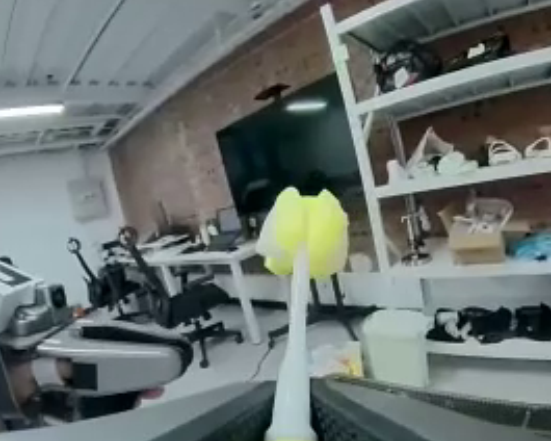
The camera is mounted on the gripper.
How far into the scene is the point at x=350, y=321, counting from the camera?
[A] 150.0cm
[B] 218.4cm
B
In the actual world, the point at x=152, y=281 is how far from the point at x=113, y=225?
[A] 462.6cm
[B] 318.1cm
B
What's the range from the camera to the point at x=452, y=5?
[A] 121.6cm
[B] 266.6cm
A
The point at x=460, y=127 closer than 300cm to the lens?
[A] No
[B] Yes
B
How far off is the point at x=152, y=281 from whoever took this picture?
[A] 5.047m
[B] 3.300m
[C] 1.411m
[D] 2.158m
D
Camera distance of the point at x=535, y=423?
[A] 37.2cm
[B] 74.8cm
A
